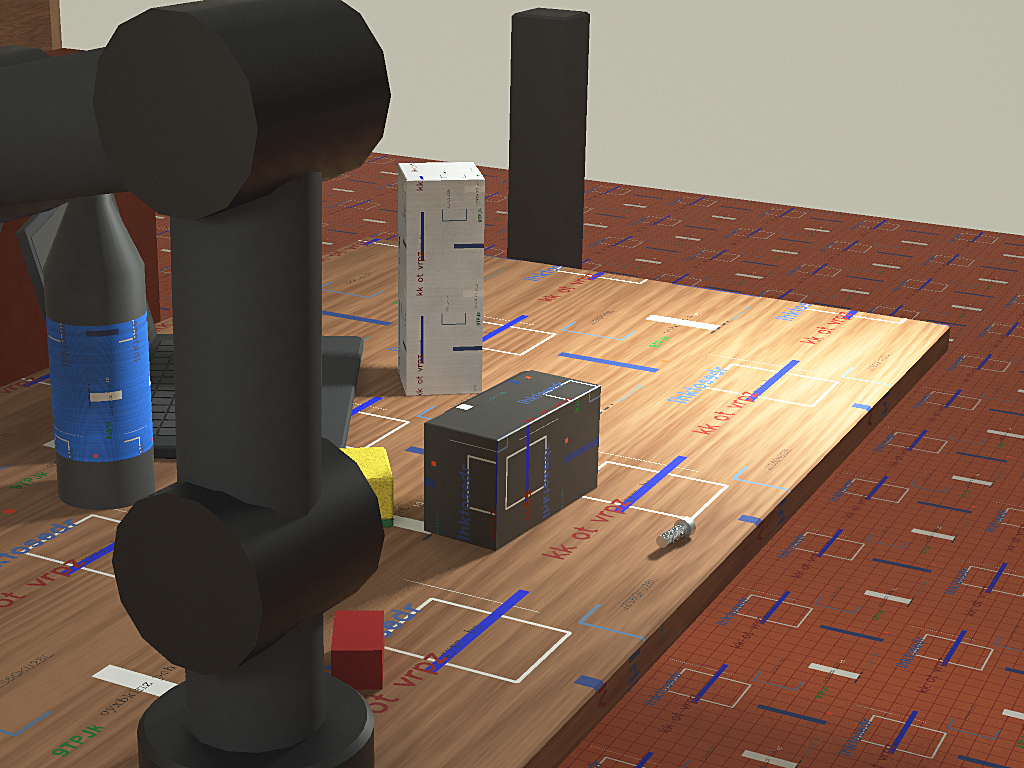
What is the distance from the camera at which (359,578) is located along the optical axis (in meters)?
1.02

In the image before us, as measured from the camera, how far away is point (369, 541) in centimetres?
101.1

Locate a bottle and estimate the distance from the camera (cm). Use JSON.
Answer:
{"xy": [98, 359], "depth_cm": 136.5}

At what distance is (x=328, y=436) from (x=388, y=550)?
0.21 metres

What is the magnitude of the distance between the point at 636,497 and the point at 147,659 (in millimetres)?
444

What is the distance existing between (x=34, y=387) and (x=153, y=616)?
74.9cm

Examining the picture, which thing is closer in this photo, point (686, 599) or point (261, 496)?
point (261, 496)

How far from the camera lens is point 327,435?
60.40 inches

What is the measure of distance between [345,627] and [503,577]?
174 mm

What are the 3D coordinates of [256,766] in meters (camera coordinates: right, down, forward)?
(-0.140, 0.209, 0.986)

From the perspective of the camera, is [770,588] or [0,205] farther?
[770,588]

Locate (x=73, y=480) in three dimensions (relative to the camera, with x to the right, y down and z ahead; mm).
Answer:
(-341, 75, 1401)

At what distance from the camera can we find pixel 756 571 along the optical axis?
3.23 metres

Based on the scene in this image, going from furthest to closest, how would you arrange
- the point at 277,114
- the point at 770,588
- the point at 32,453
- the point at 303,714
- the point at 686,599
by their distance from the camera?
the point at 770,588
the point at 32,453
the point at 686,599
the point at 303,714
the point at 277,114

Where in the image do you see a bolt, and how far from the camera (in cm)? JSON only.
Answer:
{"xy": [677, 532], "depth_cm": 135.9}

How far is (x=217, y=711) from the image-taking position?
996mm

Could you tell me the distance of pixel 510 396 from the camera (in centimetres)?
140.6

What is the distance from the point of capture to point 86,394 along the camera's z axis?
137.3cm

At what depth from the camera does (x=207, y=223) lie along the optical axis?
90.1cm
